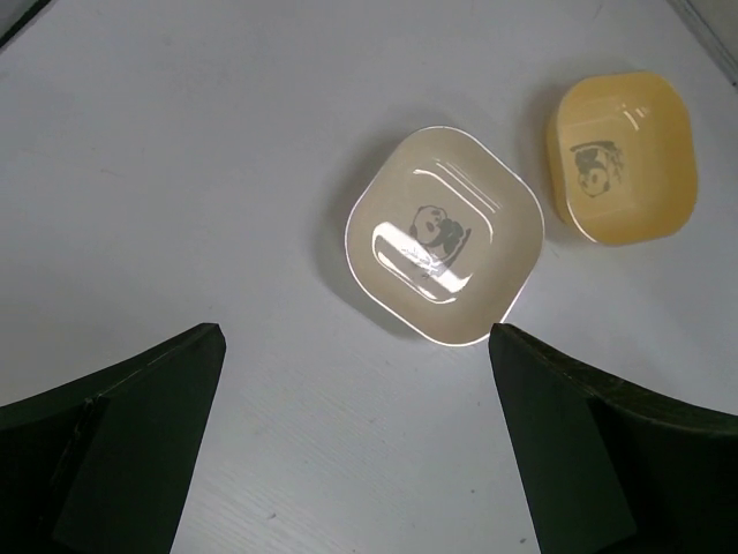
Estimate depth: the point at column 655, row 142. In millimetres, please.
roughly 404 millimetres

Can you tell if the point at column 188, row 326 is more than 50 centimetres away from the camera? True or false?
false

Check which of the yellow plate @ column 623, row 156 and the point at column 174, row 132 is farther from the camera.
the yellow plate @ column 623, row 156

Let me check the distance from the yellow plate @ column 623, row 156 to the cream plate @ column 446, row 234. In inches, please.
roughly 7.6 inches

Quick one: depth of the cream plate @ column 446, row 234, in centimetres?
roughly 36.0 centimetres

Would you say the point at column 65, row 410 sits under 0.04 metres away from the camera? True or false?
false

